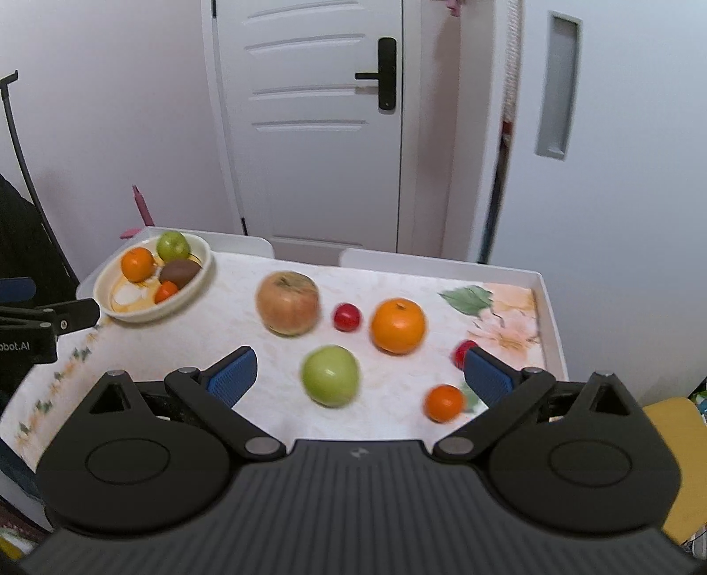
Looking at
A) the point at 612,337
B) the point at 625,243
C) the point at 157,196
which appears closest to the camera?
the point at 625,243

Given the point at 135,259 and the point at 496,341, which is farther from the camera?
the point at 135,259

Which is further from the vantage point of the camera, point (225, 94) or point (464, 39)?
point (225, 94)

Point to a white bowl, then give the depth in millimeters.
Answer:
(201, 274), 408 millimeters

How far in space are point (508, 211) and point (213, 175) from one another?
131.1 cm

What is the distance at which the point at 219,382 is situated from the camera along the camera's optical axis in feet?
0.32

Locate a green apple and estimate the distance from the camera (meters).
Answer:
(330, 376), 0.276 meters

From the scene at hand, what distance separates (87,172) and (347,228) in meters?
1.07

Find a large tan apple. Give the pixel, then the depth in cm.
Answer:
(288, 302), 33.4 cm

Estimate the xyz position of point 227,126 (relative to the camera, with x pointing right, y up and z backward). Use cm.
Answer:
(-57.2, 64.8, -126.2)

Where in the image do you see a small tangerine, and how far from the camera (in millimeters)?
(444,403), 266 millimeters

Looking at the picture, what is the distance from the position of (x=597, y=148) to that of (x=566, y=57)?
0.428 feet

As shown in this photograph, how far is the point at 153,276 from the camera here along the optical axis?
44.8 centimetres

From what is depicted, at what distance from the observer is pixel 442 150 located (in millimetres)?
1138

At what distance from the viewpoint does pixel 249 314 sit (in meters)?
0.40

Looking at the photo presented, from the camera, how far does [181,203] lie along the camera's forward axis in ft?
3.85

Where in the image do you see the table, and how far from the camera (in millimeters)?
(548, 310), 337 millimeters

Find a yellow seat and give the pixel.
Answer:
(676, 442)

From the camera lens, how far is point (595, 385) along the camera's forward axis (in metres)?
0.07

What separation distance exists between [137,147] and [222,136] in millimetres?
470

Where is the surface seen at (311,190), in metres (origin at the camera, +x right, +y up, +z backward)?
(-0.198, 0.361, -1.371)

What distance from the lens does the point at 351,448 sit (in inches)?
2.25

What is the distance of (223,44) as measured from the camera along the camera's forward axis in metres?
1.03
